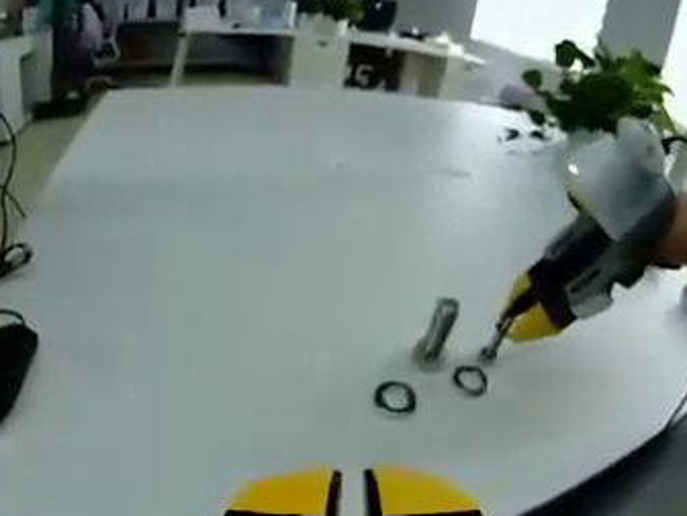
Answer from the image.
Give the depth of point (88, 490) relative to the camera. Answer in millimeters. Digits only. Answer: 231
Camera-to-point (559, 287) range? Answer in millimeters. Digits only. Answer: 336
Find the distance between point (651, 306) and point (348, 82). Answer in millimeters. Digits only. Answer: 3228
